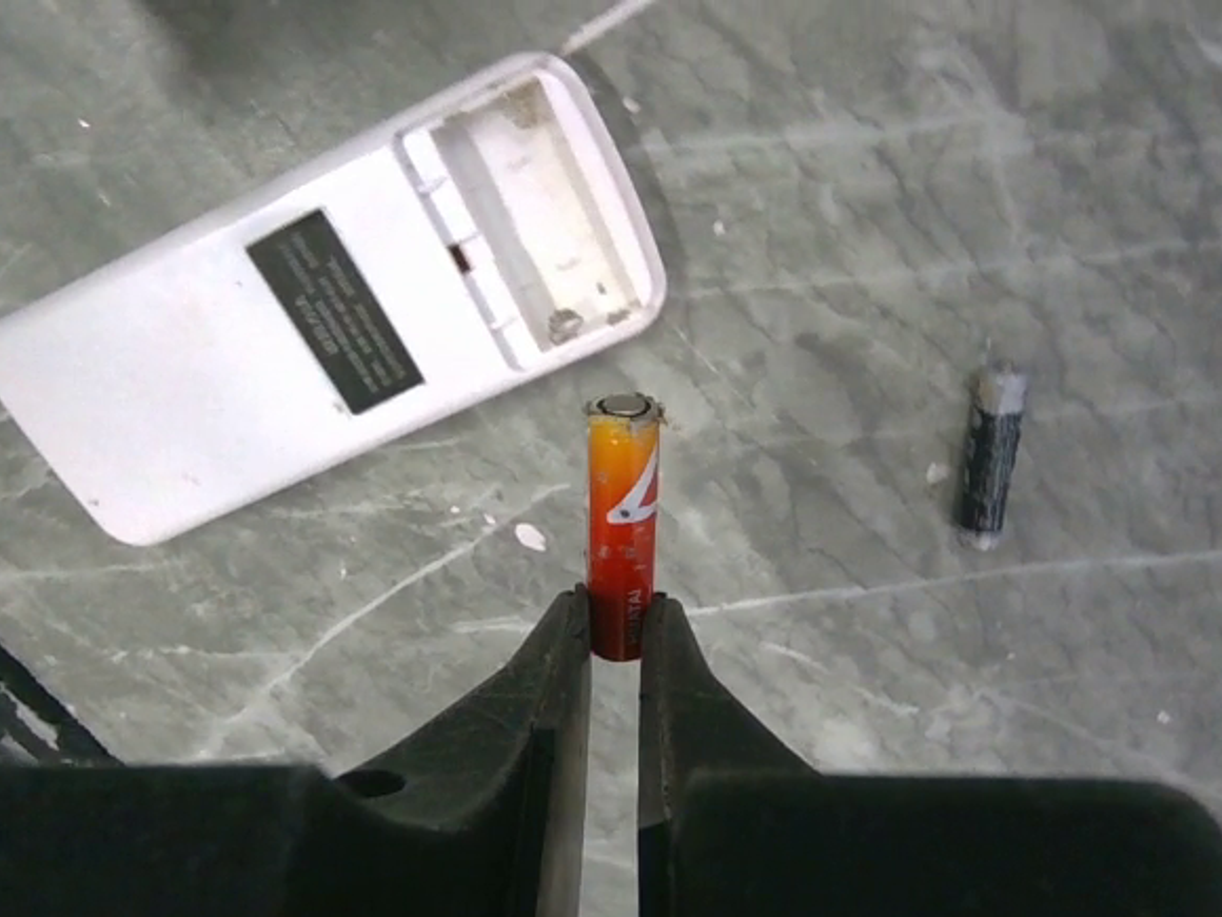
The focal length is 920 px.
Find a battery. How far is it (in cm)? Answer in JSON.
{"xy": [1001, 388], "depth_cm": 19.0}
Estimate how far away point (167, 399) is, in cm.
18.2
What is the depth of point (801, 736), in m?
0.241
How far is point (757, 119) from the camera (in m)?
0.176
